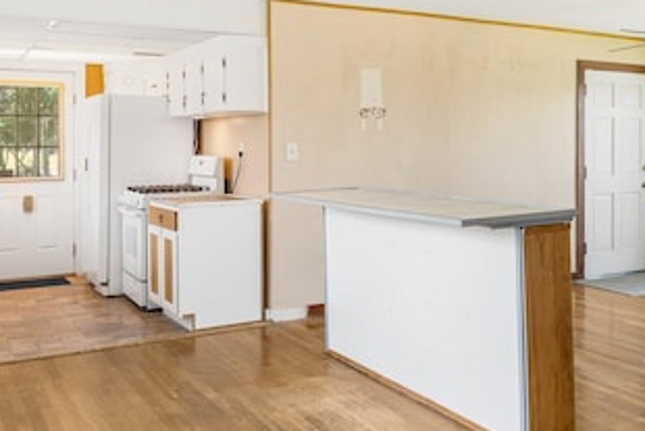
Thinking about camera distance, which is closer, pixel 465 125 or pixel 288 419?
pixel 288 419

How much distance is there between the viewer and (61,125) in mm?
7990

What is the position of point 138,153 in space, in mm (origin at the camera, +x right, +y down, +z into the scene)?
(-1514, -541, 6792)

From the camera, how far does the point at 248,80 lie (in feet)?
18.1

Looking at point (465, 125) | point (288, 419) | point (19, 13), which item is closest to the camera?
point (288, 419)

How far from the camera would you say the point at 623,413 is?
3538 mm

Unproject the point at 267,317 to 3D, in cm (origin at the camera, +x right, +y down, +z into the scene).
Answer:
(-37, 71, 565)

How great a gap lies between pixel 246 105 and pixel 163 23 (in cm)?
77

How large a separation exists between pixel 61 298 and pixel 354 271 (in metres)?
3.29

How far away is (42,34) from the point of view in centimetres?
585

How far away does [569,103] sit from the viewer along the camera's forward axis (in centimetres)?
681

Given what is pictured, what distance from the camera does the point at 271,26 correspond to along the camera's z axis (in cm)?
551

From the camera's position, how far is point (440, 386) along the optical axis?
3.67 m

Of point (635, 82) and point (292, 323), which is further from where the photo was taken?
point (635, 82)

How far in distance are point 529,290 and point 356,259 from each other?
144 centimetres

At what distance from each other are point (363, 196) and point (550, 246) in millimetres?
1370

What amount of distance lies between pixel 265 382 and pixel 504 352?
1562 mm

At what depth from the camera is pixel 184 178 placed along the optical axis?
692cm

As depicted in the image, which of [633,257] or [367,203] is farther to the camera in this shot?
[633,257]

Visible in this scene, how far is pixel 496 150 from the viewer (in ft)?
21.3

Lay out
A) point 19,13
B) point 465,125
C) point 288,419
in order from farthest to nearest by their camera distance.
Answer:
point 465,125 > point 19,13 > point 288,419

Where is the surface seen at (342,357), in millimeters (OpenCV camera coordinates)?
(130, 814, 4585)

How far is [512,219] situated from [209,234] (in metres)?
2.89
